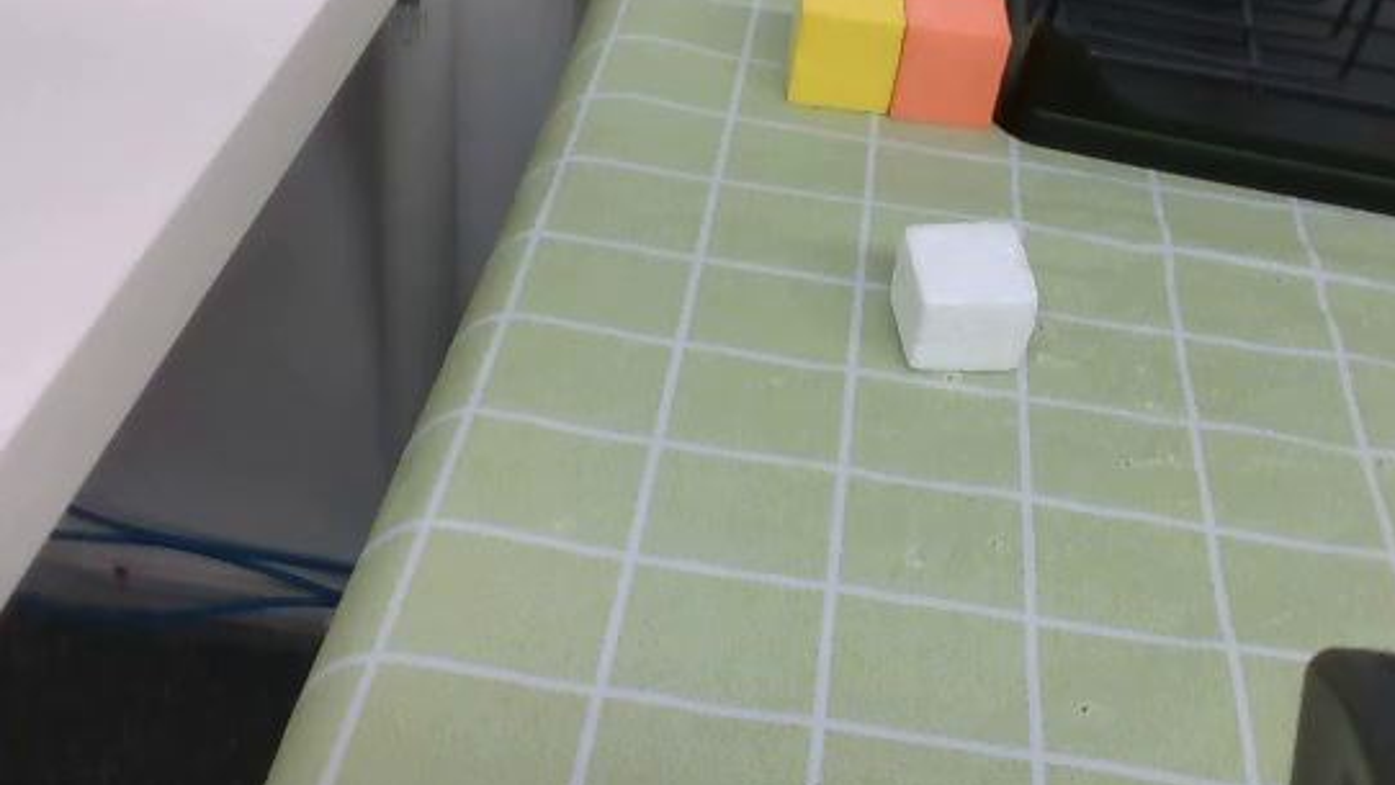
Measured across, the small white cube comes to 43mm.
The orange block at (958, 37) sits 536mm from the camera.
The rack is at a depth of 585mm.
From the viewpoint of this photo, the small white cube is 440mm away.
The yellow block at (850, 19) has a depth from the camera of 532mm.
